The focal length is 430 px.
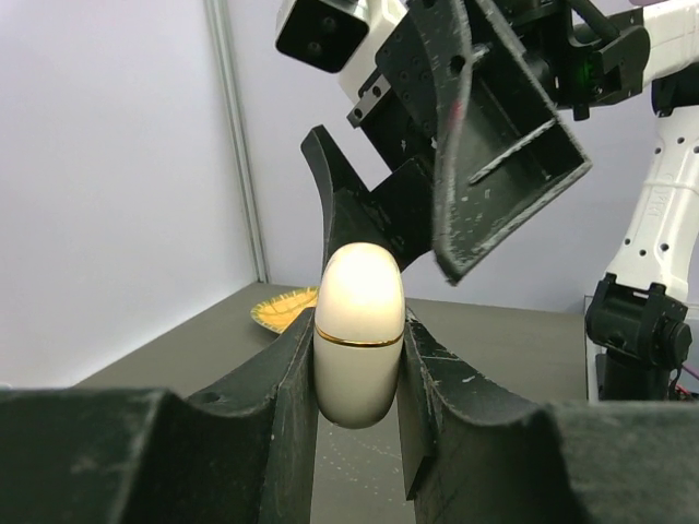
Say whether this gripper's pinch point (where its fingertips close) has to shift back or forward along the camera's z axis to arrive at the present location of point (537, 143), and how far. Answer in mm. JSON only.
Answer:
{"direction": "forward", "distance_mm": 24}

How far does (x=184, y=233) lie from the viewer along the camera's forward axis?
0.872 m

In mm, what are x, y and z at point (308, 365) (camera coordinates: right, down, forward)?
(-11, 25, 105)

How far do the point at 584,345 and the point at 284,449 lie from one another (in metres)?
0.671

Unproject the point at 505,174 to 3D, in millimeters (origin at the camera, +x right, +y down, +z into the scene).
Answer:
(58, -35, 166)

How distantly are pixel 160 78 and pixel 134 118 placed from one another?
103 mm

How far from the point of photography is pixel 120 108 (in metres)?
0.734

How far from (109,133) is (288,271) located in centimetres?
48.4

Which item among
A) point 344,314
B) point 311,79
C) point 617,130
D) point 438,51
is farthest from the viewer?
point 311,79

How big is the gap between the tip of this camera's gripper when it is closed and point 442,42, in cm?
11.2

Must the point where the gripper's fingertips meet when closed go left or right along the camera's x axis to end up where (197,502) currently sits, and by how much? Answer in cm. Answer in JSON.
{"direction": "left", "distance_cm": 1.7}

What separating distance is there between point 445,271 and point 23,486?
124 mm

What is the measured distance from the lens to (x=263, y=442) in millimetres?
55

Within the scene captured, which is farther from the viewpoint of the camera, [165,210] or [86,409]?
[165,210]

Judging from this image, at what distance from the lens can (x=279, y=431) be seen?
64 mm

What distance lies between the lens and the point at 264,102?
3.061ft

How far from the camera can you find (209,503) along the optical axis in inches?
1.78

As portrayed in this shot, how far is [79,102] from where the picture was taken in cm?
67.2

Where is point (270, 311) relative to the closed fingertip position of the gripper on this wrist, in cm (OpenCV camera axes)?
(-15.9, 7.2, 64.8)

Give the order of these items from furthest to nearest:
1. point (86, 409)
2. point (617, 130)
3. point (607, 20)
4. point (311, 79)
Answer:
point (311, 79), point (617, 130), point (607, 20), point (86, 409)

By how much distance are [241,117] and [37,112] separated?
42.2cm

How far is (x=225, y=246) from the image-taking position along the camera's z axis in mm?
977

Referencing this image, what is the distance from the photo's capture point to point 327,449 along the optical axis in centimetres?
47.9

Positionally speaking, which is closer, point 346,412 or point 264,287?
point 346,412

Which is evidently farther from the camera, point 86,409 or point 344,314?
point 344,314

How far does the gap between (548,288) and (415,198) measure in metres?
0.650

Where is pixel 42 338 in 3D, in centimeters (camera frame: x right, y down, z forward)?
(-47.5, 11.6, 64.0)
